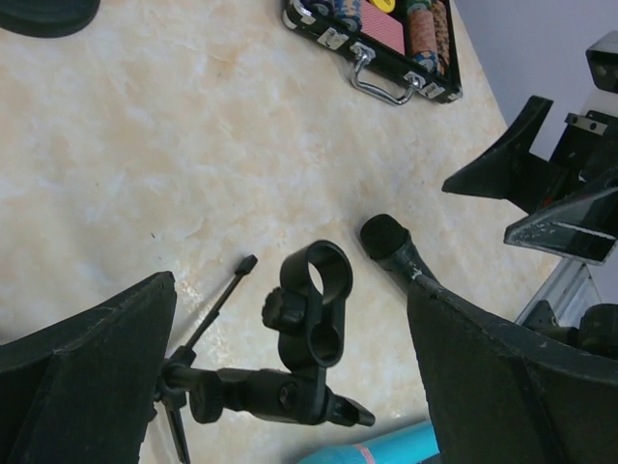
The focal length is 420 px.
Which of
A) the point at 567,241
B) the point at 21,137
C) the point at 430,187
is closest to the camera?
the point at 21,137

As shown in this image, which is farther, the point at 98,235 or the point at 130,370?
the point at 98,235

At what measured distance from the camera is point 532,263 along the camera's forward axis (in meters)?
0.710

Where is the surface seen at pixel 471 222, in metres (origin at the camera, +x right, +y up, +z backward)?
(0.237, 0.013, -0.622)

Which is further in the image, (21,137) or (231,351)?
(231,351)

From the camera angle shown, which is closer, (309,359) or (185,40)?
(309,359)

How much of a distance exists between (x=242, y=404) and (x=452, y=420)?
0.095 metres

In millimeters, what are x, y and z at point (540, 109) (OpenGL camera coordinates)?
(210, 111, -388)

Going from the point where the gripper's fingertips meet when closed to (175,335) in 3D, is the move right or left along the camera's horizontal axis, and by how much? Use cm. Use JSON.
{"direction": "left", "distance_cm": 9.6}

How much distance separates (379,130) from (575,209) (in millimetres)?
267

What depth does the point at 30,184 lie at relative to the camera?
27.9 centimetres

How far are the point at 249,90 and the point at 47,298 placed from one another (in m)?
0.266

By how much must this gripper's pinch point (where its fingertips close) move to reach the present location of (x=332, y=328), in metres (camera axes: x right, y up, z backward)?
(0.018, -0.020, -0.023)

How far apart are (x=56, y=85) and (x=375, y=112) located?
0.363 meters

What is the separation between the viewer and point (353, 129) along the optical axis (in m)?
0.505

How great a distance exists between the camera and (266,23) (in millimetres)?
454

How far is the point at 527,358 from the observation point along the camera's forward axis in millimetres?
79

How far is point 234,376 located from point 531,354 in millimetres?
131

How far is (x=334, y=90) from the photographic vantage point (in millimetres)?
498

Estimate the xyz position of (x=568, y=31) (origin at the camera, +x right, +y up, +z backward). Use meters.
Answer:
(0.432, 0.335, -0.714)

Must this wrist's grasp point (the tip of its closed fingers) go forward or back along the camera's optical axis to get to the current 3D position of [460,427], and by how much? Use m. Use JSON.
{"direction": "back", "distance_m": 0.045}

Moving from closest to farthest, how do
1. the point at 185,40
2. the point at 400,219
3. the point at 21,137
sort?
the point at 21,137 < the point at 185,40 < the point at 400,219

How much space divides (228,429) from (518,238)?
270 mm

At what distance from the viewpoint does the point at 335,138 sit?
48.2 cm

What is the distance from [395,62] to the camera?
52.5 centimetres

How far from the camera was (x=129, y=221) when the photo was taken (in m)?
0.317

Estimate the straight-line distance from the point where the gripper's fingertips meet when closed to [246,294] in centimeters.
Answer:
22.6
